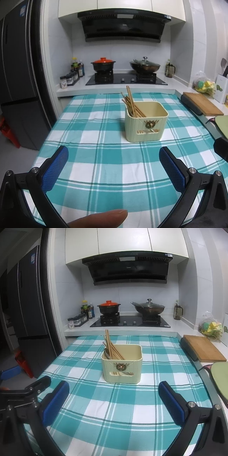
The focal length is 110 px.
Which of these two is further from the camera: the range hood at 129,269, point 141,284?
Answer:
point 141,284
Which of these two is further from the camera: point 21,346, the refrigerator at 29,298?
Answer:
point 21,346
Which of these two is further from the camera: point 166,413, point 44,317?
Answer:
point 44,317
